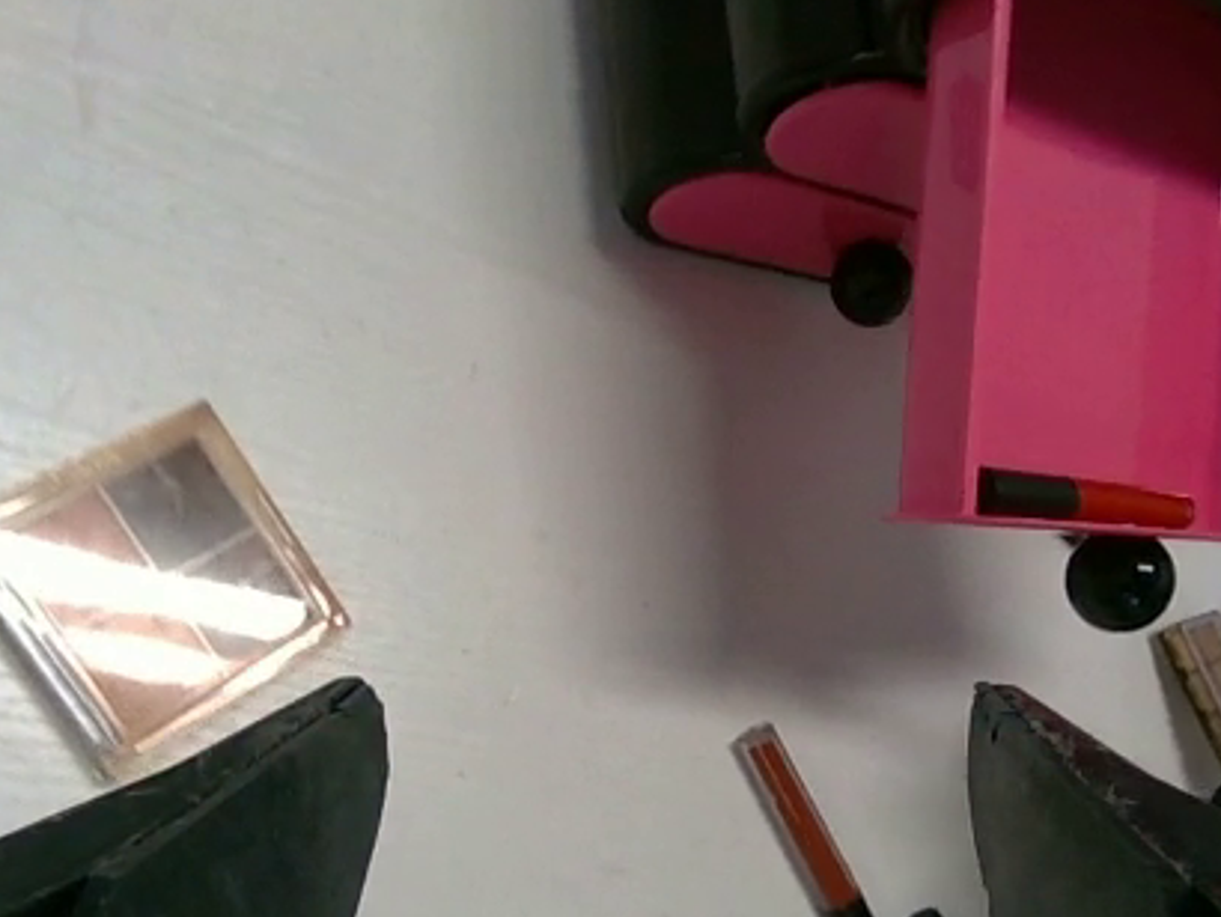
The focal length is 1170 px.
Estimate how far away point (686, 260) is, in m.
0.411
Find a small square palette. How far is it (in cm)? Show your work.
Position in the image: (144, 567)
Edge pixels: (23, 653), (265, 495)
Size in the image = √((265 - 23)² + (653 - 495)²) = 289 px
True size ≈ 6.7 cm
Depth = focal length · true size / size in the image = 1170 · 6.7 / 289 = 27.1 cm
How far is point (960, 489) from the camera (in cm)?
27.6
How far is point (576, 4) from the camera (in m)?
0.402
